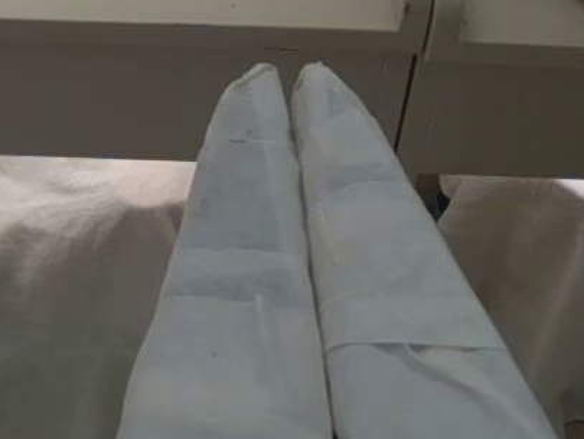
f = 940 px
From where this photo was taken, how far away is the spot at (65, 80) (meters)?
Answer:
It's about 0.492 m away.
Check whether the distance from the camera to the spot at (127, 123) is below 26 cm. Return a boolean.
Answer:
False
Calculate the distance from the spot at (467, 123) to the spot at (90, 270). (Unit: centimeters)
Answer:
That's roughly 36.6 cm.
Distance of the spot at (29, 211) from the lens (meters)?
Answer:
Close to 0.772 m.
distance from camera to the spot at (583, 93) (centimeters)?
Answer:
Around 51.7 cm.
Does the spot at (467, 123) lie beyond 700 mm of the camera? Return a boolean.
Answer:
False
